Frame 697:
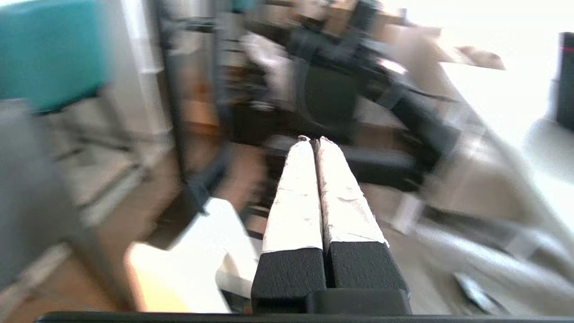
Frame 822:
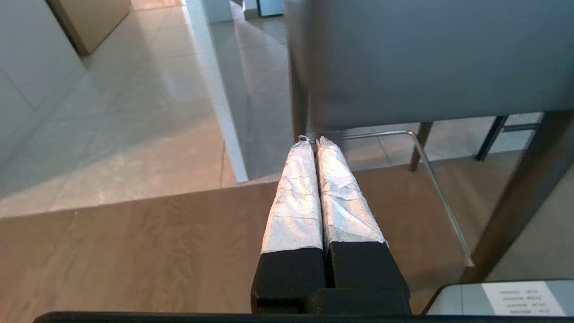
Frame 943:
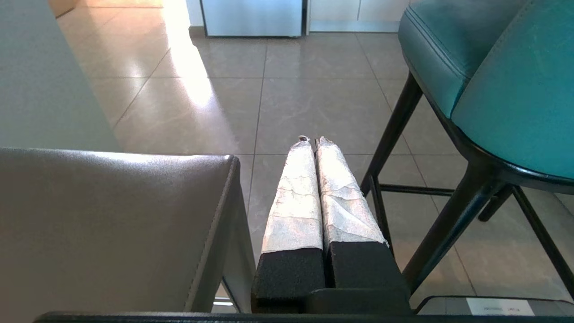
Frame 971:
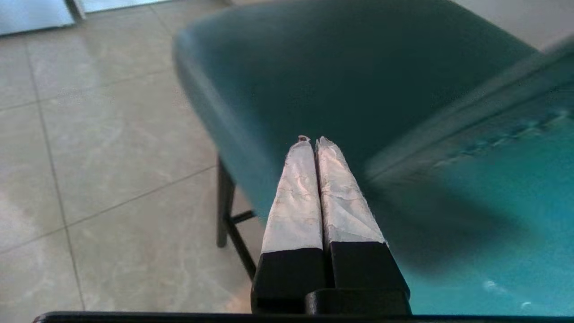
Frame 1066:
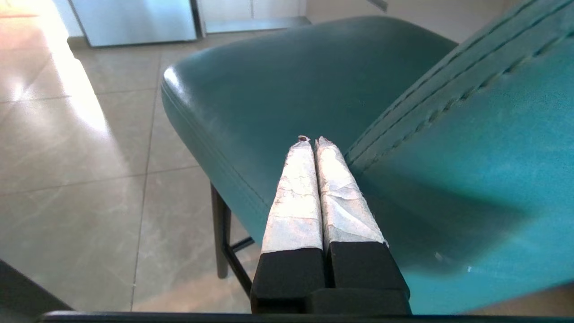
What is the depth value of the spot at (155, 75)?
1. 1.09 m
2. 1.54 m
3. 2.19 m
2

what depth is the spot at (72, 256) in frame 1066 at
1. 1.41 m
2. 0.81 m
2

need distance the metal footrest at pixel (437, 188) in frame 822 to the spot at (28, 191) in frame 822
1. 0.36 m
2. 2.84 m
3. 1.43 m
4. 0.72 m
3

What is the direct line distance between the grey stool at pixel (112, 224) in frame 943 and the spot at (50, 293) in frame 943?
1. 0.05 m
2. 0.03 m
1

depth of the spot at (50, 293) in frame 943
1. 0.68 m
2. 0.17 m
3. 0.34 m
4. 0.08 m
2

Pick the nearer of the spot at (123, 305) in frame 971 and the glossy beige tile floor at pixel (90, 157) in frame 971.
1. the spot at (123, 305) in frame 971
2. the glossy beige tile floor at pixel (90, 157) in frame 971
1

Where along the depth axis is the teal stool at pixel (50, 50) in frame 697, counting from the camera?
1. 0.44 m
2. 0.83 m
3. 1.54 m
2

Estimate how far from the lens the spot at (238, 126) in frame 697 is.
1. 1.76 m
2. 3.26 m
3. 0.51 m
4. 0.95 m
1

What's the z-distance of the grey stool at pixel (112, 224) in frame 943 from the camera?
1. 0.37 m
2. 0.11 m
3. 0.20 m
3

